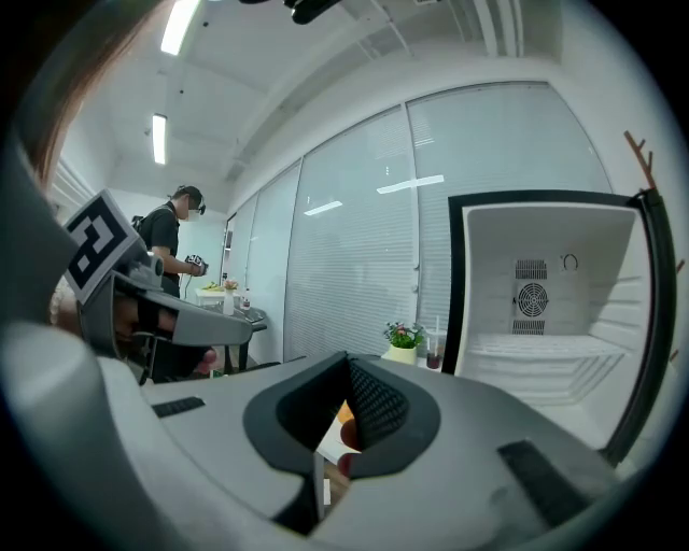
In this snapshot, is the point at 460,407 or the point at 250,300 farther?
the point at 250,300

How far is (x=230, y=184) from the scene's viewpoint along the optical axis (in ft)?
11.221

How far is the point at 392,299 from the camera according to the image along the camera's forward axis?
0.809 metres

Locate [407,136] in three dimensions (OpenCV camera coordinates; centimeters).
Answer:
(38.8, -85.4, 79.7)

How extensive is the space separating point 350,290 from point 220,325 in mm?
877

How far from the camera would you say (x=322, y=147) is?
1.300 m

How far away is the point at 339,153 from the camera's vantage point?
3.772 feet

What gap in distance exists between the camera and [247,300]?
5.299 ft

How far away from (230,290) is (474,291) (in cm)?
164.1

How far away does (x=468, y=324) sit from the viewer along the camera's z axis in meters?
0.208

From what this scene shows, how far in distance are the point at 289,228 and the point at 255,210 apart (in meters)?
1.157

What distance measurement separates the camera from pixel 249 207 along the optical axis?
93.52 inches

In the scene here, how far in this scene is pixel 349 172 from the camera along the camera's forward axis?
3.491 ft

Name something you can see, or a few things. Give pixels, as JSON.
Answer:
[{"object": "orange food", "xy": [342, 414]}]

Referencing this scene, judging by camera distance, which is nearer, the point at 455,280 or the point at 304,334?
the point at 455,280

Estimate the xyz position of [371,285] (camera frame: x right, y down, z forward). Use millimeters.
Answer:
(149, 71, 890)

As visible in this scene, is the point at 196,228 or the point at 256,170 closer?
the point at 256,170

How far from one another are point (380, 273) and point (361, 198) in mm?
504
